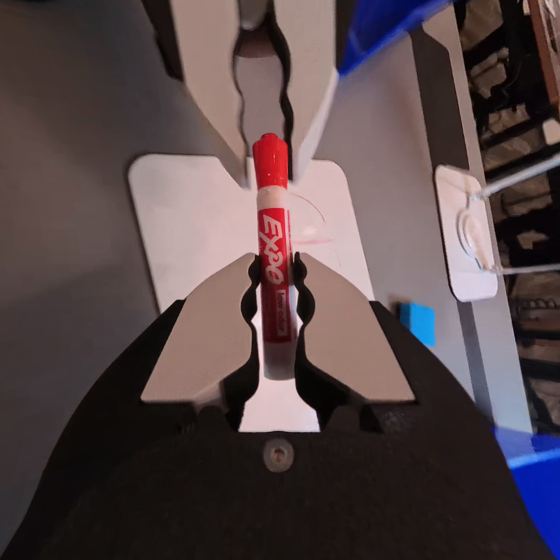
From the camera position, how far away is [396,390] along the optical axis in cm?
6.6

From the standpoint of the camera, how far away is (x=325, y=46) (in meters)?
0.116

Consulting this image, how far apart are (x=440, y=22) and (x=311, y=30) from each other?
2.080 feet

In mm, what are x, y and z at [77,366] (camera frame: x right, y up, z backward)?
(-129, -55, -165)

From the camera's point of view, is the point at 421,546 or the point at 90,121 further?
the point at 90,121

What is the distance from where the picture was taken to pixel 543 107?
1378 mm

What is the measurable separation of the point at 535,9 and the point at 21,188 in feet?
6.753

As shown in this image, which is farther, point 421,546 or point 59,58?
point 59,58

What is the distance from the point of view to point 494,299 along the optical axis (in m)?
0.483

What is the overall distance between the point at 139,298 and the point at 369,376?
0.564 ft

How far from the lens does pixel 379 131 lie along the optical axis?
359 mm

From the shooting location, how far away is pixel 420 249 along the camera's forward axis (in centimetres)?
37.8

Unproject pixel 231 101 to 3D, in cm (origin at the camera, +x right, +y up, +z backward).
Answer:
(-2.3, 8.5, -12.0)

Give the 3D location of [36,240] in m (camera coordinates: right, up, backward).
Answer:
(-0.153, 0.025, -0.160)

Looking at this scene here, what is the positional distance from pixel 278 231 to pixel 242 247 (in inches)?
4.40

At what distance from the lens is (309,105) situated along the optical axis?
4.90 inches

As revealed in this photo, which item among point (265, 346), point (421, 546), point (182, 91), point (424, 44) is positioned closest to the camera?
point (421, 546)

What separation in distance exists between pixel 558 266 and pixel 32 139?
0.582m

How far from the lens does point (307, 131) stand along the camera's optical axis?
12.9cm

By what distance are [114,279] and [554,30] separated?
217.8 cm

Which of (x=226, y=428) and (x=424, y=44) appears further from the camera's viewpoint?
(x=424, y=44)

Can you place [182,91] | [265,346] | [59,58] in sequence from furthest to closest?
[182,91], [59,58], [265,346]

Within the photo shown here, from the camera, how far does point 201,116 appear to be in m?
0.122
